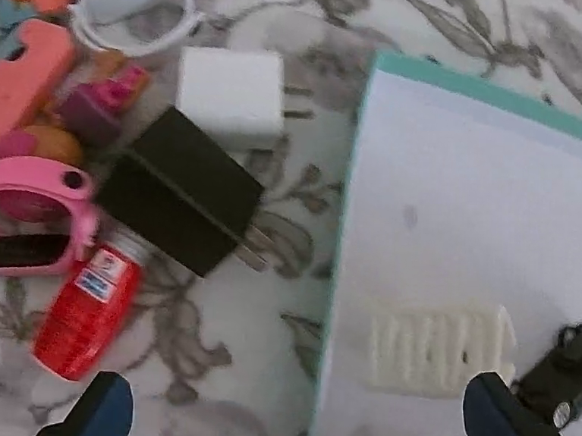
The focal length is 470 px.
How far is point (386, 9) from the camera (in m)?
0.23
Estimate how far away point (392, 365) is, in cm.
15.3
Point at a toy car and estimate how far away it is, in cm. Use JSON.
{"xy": [578, 368], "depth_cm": 17.1}
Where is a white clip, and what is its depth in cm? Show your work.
Location: (438, 349)
Endpoints: (439, 398), (442, 307)
Size in the image = sqrt((442 - 439)^2 + (398 - 307)^2) = 91 px
True size ≈ 3.0 cm
Depth = focal length * true size / size in the image = 470 * 3.0 / 91 = 15.5 cm
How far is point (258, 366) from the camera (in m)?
0.18
